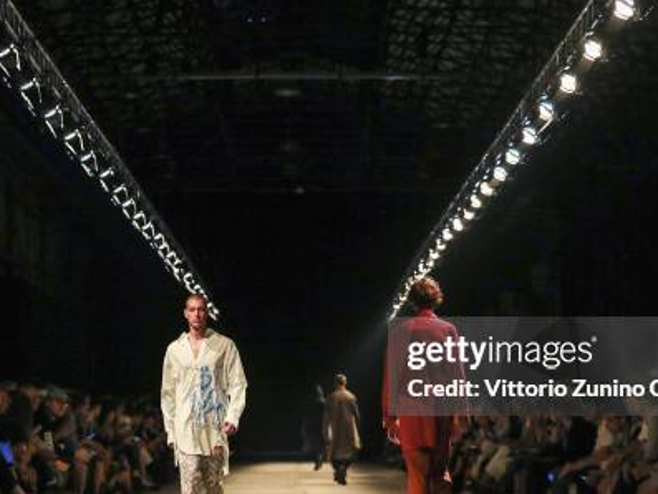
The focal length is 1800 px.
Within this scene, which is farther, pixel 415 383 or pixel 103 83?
pixel 103 83

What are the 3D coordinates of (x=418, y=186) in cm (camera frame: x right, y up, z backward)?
(167, 113, -3373)

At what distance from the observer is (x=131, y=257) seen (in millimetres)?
34999

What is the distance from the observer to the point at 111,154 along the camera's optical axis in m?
22.4

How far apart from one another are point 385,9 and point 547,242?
34.1 ft

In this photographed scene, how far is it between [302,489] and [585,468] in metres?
8.18

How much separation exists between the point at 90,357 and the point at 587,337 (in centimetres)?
982

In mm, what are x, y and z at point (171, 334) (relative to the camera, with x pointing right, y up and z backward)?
(-3312, -1830, -37909)

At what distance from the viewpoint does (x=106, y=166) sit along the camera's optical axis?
24.3 m

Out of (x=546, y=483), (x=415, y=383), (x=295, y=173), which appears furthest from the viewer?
(x=295, y=173)

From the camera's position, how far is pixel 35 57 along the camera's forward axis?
1679 centimetres

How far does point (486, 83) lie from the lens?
2784cm

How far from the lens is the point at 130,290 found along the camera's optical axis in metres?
36.1

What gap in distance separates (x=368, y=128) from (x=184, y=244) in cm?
544

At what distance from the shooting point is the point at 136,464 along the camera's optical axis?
65.2 feet

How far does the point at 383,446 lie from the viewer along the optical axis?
39.2 meters

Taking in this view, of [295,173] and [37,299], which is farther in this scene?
[295,173]

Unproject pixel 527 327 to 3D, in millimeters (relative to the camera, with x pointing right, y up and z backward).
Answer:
(3681, -1488, -33472)

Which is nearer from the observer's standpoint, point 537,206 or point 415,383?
point 415,383

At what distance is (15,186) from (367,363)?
14090mm

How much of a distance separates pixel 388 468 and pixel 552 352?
7.36 m

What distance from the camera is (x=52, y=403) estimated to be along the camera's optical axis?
15.0 meters

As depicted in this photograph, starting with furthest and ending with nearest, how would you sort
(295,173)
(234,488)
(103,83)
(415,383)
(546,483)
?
1. (295,173)
2. (103,83)
3. (234,488)
4. (546,483)
5. (415,383)
